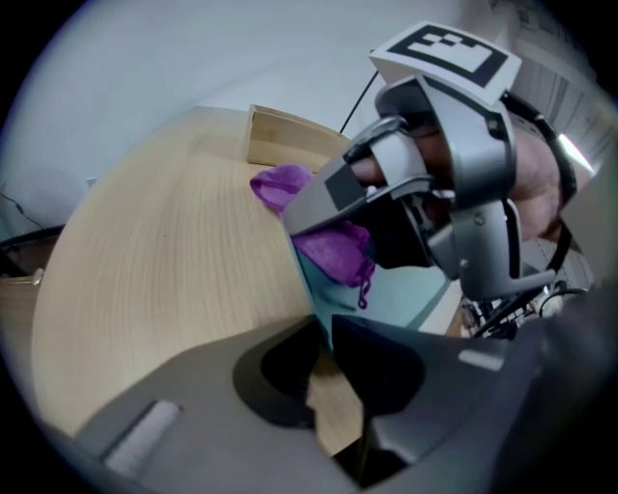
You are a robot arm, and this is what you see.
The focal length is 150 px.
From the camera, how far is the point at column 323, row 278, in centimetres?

The camera is 13.4 cm from the point at column 323, row 278.

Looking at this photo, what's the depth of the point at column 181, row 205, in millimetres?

I'd estimate 116 mm.

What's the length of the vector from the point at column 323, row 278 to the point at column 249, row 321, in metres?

About 0.073 m.

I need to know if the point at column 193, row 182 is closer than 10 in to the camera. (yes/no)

yes

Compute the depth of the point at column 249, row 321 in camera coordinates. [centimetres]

Looks like 9.0 cm.

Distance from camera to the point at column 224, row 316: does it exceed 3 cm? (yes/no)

yes

